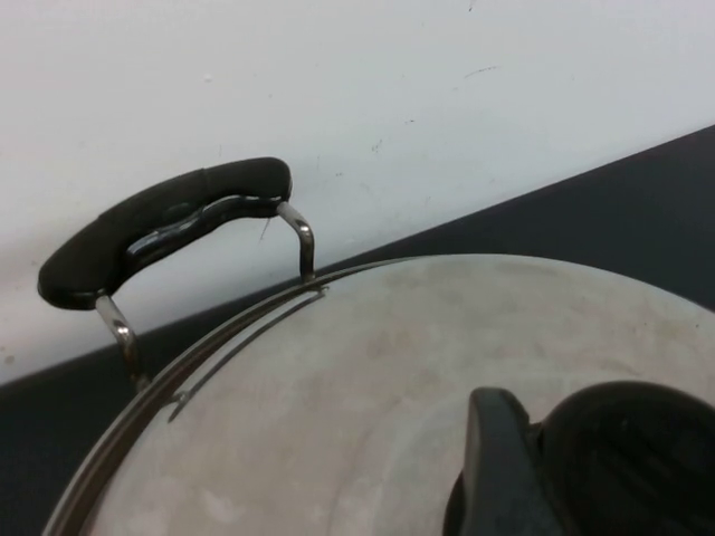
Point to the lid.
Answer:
(380, 369)

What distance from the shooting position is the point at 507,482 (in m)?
0.082

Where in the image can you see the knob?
(637, 458)

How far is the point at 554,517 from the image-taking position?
0.245 ft

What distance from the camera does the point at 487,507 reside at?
77 mm

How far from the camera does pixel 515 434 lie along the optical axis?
3.71 inches

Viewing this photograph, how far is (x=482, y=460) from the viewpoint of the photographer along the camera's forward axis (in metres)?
0.088

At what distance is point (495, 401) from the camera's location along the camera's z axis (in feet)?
0.345

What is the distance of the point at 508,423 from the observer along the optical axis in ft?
0.322
